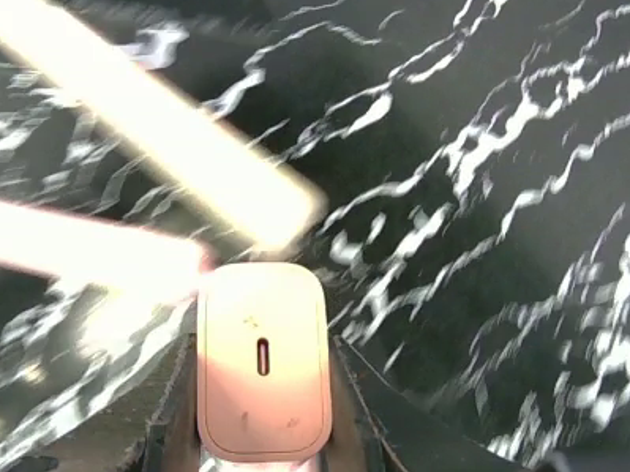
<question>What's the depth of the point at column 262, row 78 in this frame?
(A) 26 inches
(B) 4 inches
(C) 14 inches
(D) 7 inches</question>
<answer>C</answer>
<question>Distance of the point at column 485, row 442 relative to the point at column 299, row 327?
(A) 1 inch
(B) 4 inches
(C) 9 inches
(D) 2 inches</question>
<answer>C</answer>
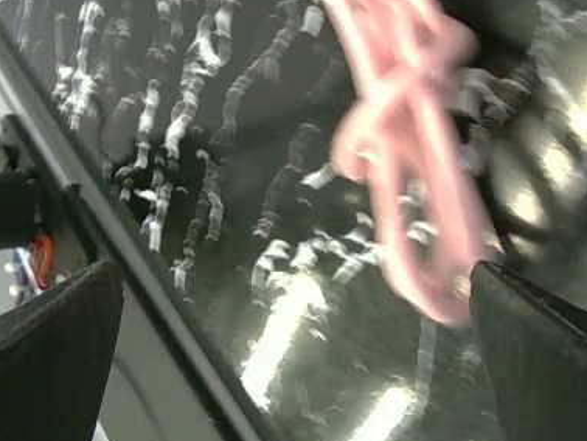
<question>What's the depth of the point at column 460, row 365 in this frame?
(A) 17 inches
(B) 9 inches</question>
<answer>B</answer>
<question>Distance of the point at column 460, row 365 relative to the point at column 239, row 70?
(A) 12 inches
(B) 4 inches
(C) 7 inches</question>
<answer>C</answer>
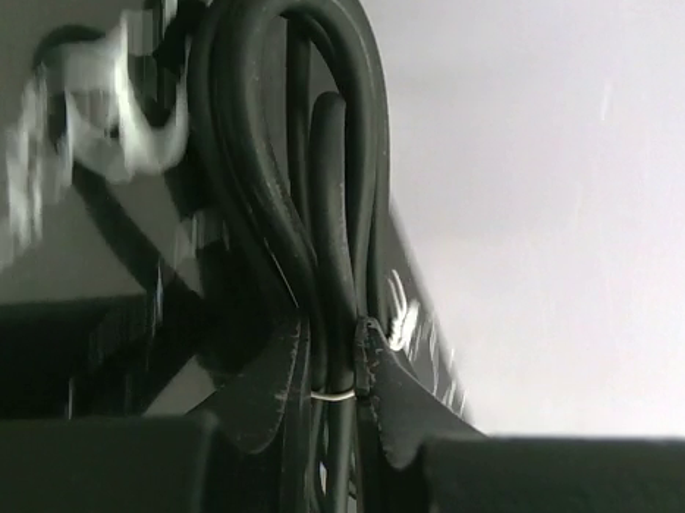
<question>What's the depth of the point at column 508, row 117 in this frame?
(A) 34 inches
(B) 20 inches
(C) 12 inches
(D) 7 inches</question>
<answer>D</answer>
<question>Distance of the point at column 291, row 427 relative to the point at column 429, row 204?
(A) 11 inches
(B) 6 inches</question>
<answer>B</answer>
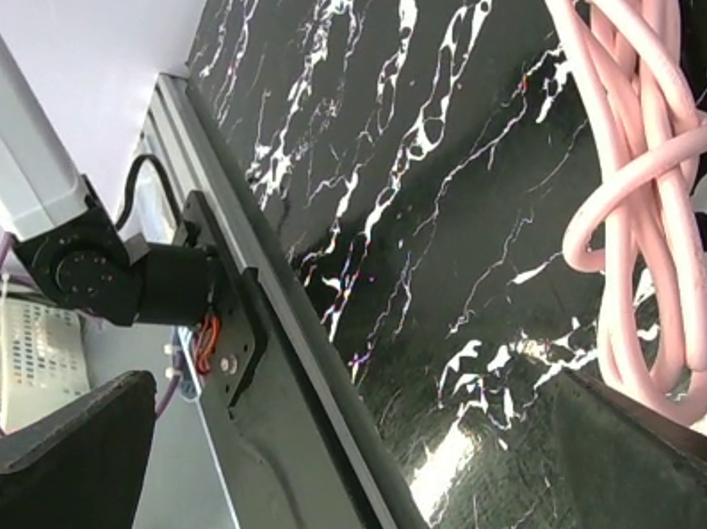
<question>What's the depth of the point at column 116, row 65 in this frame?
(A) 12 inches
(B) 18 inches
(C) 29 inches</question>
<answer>C</answer>
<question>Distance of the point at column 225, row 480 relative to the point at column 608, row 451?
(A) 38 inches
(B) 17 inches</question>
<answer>B</answer>
